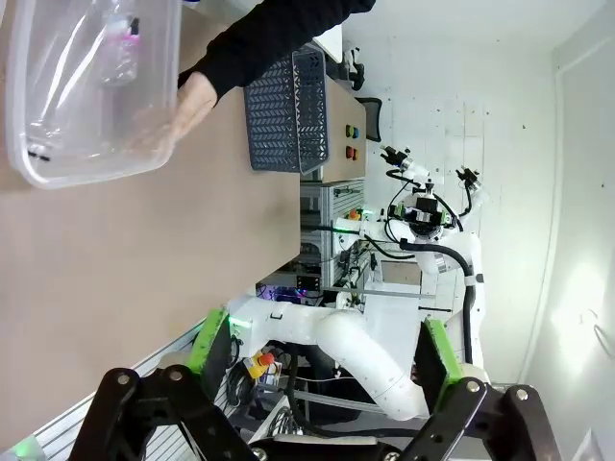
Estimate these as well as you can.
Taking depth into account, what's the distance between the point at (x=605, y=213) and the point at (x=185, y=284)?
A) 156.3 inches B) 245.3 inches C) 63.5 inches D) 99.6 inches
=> D
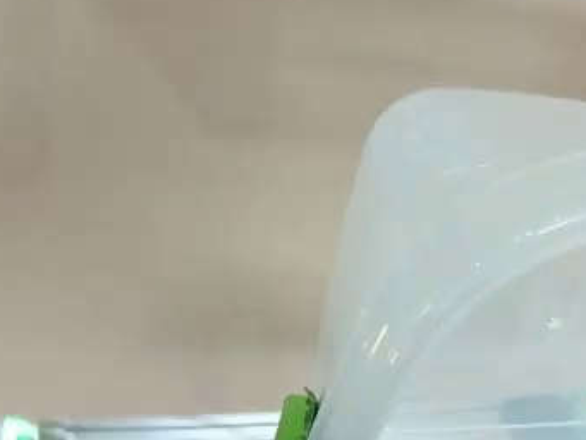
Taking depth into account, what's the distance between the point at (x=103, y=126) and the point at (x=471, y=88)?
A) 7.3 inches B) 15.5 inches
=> A
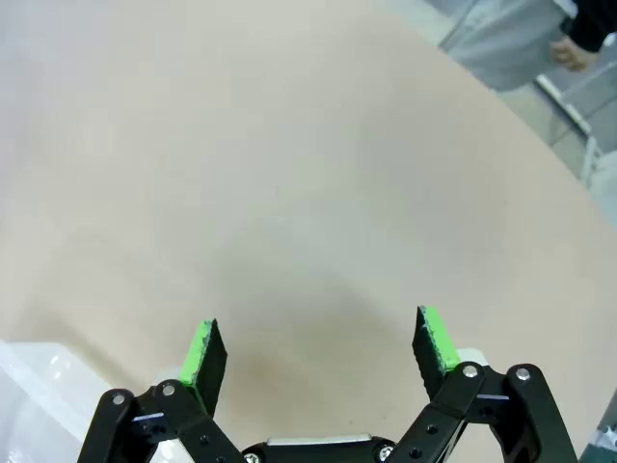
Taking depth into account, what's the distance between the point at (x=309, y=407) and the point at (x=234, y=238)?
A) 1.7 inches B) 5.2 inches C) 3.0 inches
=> B
